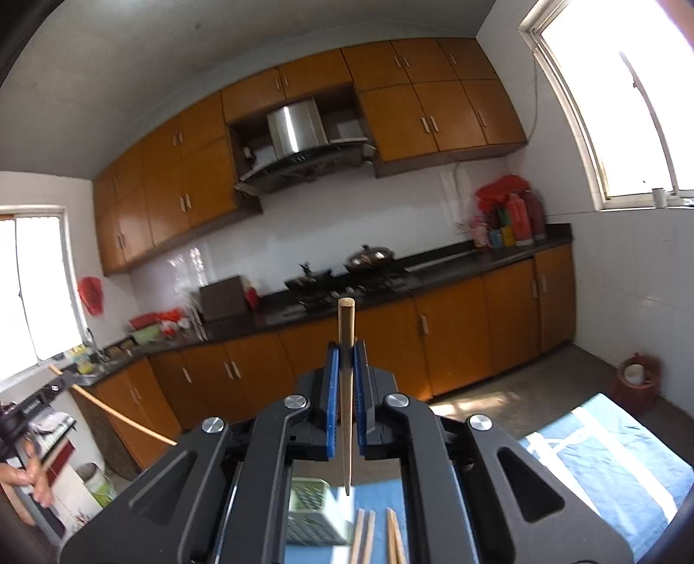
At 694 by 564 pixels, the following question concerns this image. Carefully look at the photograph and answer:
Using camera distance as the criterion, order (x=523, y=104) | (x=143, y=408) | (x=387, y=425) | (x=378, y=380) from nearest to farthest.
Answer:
(x=387, y=425), (x=378, y=380), (x=523, y=104), (x=143, y=408)

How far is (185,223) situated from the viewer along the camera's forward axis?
1.599 meters

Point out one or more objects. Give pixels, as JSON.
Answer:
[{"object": "holder", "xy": [308, 512]}]

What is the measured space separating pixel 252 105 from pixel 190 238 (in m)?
1.129

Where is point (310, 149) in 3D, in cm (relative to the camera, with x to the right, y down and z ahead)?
(-20.4, -75.7, 138.6)

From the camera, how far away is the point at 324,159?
1497 millimetres

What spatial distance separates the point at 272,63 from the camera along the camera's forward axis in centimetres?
145.8

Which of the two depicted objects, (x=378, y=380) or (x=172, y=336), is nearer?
(x=378, y=380)

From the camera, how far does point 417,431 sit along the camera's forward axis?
0.210 feet

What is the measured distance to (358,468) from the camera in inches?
44.58

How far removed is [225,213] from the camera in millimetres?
1579

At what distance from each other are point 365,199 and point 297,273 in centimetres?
73.6

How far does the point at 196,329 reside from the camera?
73.46 inches

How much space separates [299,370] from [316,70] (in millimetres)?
1964

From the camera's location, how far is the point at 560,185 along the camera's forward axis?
123.6 centimetres

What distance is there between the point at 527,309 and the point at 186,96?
2.955 meters

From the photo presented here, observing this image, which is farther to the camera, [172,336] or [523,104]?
[172,336]

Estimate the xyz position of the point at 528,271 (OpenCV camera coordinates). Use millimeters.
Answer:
(1074, -63, 1319)
